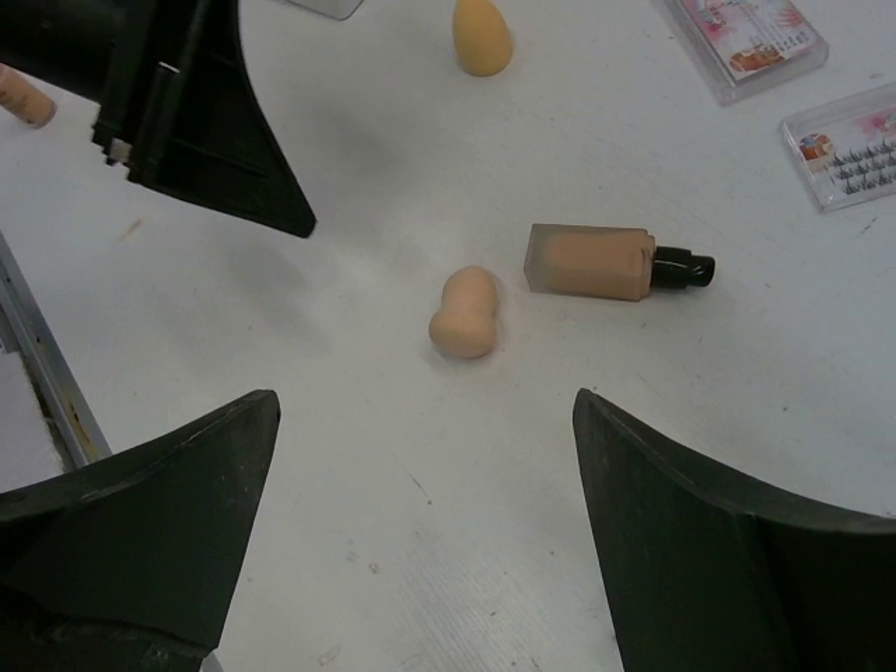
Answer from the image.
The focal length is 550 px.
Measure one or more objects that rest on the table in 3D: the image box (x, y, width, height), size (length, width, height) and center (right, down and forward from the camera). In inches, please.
- foundation bottle: [525, 224, 190, 77]; [3.9, 1.4, 1.2]; [3.8, -1.5, 12.3] in
- beige makeup sponge: [428, 266, 70, 92]; [2.0, 1.4, 1.4]; [0.5, -0.5, 12.9] in

